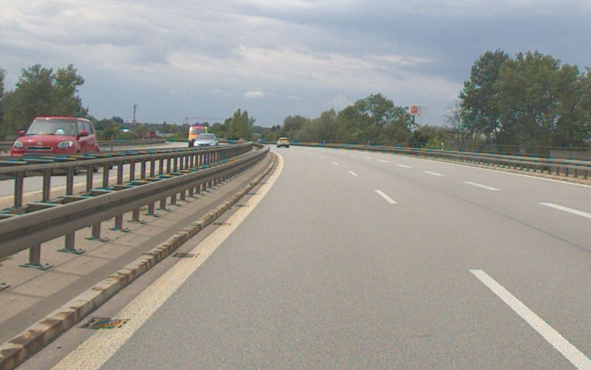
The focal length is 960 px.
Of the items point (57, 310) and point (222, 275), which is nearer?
point (57, 310)

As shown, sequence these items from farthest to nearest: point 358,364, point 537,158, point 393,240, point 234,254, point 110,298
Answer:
point 537,158
point 393,240
point 234,254
point 110,298
point 358,364

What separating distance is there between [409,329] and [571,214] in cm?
1226

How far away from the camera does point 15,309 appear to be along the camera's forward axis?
769 cm

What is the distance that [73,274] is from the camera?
9643 mm

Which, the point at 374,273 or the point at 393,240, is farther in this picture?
the point at 393,240

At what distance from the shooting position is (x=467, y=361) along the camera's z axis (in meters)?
6.55

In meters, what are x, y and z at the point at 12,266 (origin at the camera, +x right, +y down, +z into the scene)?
(-2.72, 0.75, 9.50)

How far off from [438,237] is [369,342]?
299 inches

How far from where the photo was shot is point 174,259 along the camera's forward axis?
40.2ft

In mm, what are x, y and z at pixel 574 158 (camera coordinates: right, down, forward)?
(10869, -978, 36790)

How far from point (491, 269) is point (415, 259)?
1223mm

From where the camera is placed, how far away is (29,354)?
6736mm

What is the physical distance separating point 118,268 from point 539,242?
21.6ft

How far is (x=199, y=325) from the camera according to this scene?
7863 millimetres

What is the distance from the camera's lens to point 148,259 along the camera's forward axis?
11.2 meters

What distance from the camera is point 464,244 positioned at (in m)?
13.6

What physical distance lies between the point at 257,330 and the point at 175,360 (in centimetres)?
108

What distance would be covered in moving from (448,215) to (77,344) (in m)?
12.3

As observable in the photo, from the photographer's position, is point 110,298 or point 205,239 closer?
point 110,298

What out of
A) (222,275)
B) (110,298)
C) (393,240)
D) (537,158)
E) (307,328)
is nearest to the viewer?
(307,328)

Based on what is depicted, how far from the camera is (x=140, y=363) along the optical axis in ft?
21.6

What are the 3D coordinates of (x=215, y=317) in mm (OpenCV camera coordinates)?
(-682, 1071, 8283)
